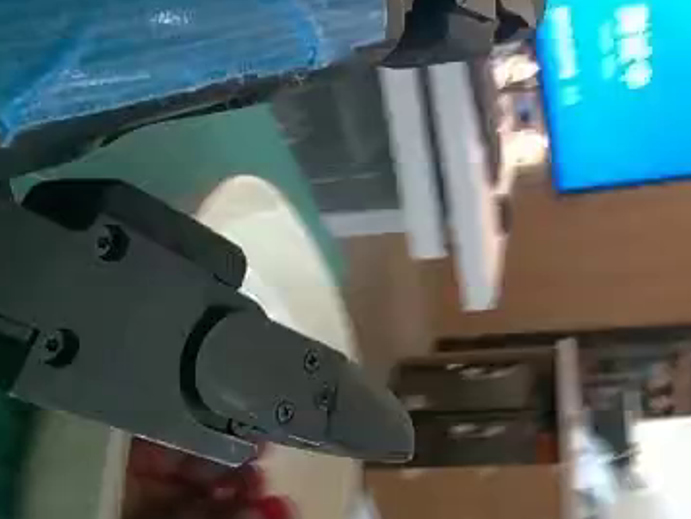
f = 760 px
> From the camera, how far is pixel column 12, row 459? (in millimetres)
Its depth is about 271 mm.
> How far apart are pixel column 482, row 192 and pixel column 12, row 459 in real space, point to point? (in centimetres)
roughly 116.7 cm
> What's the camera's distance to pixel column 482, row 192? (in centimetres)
It's roughly 136.3 cm from the lens.
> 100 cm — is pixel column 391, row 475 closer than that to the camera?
Nope
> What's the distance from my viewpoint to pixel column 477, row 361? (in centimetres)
It's about 308.1 cm away.
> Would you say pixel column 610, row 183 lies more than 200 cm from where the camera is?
Nope
